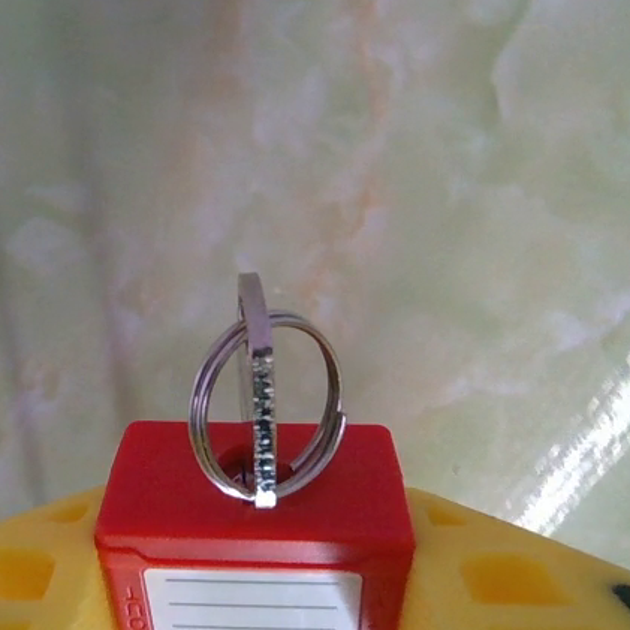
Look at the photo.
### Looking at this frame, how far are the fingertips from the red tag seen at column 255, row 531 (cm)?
2.7

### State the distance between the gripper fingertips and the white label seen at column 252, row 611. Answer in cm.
2.4

